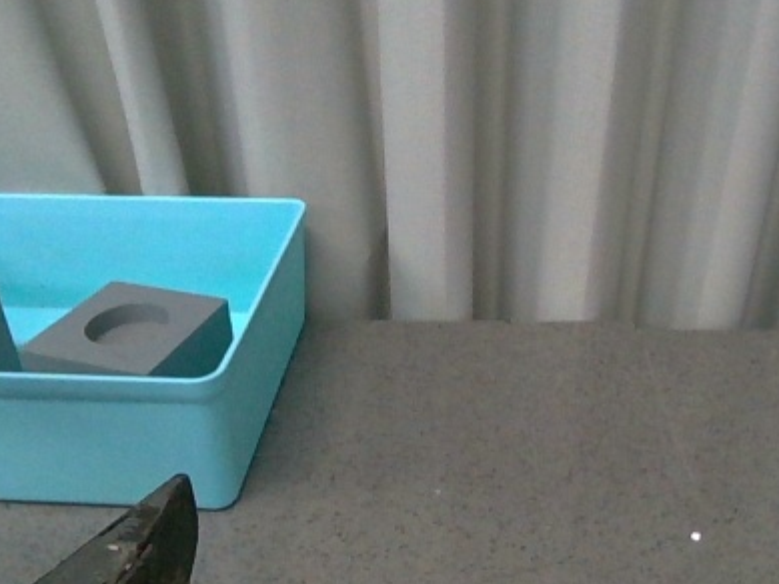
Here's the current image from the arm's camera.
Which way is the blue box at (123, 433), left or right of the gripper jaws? Left, judging by the image.
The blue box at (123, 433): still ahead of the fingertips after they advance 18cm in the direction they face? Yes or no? Yes
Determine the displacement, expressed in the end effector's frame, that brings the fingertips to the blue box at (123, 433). Shift 18.2cm left, 20.0cm down and 26.5cm forward.
